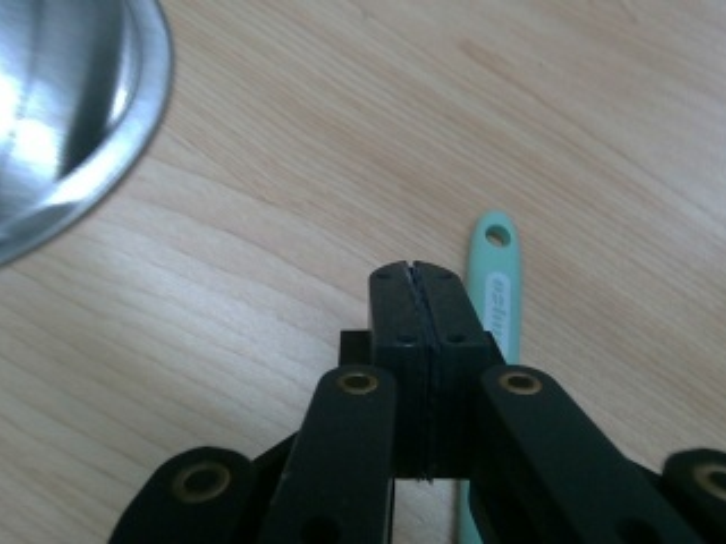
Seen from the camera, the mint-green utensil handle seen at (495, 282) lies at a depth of one hundred thirty-nine millimetres.
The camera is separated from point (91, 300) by one hundred thirty millimetres.
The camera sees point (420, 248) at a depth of one hundred forty-six millimetres.
